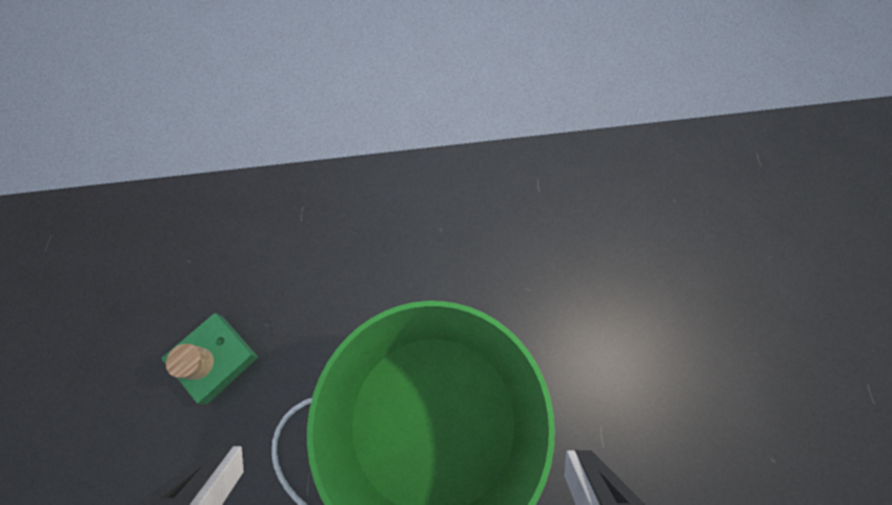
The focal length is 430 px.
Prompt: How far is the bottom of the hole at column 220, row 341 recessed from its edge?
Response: 0.2 inches

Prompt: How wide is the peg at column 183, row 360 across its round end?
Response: 1.2 inches

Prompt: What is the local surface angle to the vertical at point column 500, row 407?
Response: 90 deg

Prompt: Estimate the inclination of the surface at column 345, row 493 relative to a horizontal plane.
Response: 88 deg

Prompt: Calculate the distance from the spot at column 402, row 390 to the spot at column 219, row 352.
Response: 7.2 inches

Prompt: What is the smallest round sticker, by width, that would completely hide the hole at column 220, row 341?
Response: 0.3 inches

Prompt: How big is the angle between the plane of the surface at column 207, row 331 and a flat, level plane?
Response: 0 deg

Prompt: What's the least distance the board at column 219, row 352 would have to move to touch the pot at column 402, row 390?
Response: 4.2 inches

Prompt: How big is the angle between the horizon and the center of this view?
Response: 69 deg

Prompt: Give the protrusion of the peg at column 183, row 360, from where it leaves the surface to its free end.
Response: 1.0 inches

